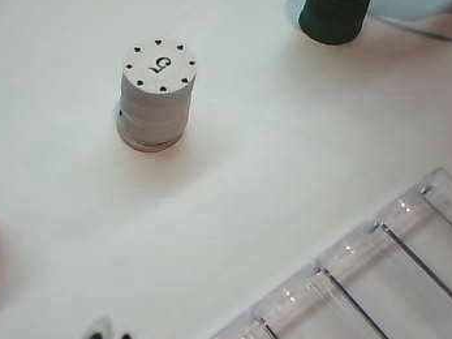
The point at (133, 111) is 30 mm above the table.
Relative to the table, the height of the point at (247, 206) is 0 mm.
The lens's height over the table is 281 mm.
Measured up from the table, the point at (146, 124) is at 23 mm.
